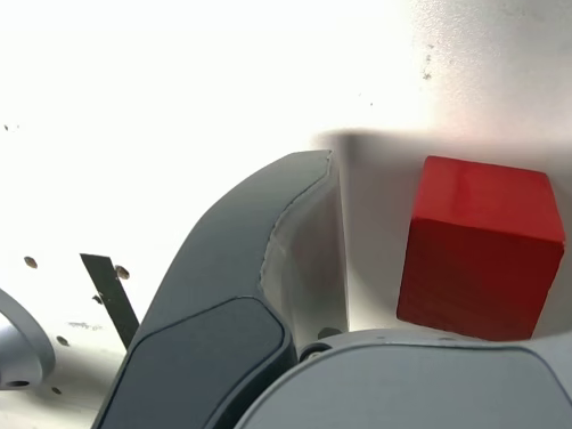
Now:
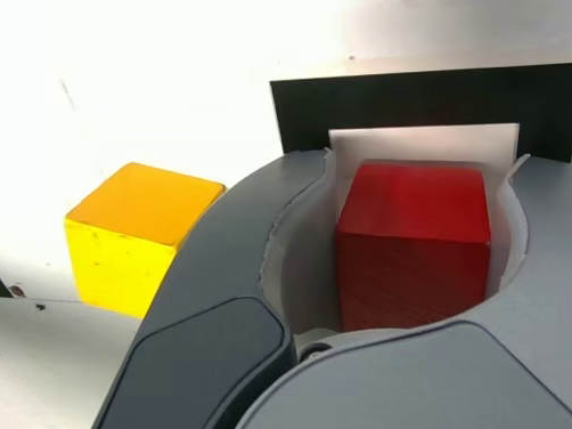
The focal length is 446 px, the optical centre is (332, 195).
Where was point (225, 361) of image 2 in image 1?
on the gripper
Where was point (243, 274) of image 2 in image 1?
on the gripper
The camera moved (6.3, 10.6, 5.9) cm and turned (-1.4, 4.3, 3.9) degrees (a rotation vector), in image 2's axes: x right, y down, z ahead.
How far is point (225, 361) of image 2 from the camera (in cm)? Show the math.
Same point in image 1: it moves with the camera, so can't triangulate
Estimated depth: about 6.6 cm
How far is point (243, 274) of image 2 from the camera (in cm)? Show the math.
Same point in image 1: it moves with the camera, so can't triangulate
Estimated depth: about 8.0 cm
